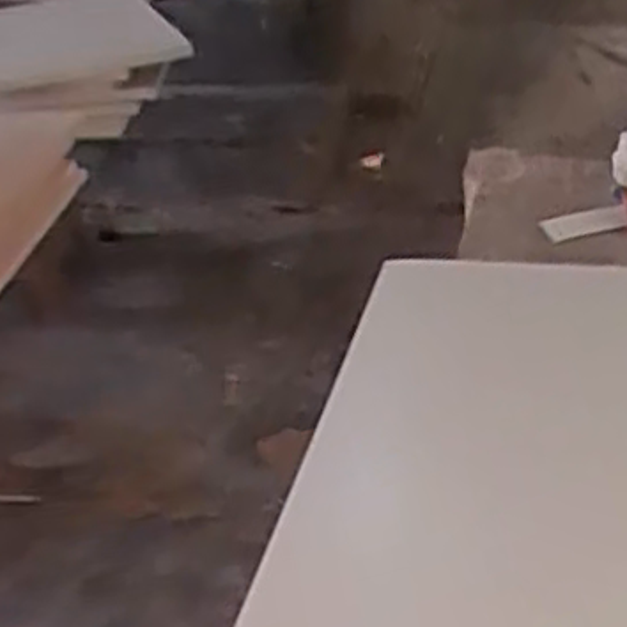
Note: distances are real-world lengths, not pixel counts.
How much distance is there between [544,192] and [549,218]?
1.46 inches

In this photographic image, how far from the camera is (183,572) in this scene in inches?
74.57

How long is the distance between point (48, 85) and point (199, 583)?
3.571 ft

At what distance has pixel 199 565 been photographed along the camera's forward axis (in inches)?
74.86

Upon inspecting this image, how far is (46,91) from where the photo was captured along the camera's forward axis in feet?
7.684

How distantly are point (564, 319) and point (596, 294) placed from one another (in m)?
0.043

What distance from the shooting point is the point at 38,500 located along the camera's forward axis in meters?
2.061

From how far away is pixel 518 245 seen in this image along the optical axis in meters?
1.072

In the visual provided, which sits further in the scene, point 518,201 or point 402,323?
point 518,201

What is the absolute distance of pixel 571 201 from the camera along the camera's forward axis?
1080 mm

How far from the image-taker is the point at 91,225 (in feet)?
9.593

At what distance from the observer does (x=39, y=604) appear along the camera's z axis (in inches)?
73.05

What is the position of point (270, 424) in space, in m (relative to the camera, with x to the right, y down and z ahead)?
(-0.087, 0.226, 2.240)

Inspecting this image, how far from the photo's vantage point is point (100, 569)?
1921 mm

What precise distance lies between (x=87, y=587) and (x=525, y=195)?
114.3cm

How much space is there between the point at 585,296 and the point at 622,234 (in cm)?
9.5

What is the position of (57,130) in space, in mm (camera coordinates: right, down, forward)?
(-549, -393, 2472)

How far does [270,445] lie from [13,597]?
1.867ft

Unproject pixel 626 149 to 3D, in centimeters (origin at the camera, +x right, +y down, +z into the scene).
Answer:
(31.6, -16.5, 110.1)
